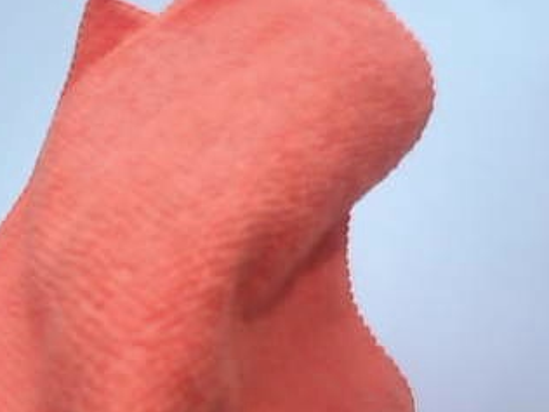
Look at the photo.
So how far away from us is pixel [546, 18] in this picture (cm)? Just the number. 41.3
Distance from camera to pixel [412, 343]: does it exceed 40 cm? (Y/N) N.
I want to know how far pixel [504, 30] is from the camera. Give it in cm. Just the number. 40.7
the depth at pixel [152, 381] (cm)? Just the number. 8.5
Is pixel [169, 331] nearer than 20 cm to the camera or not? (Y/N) Y.
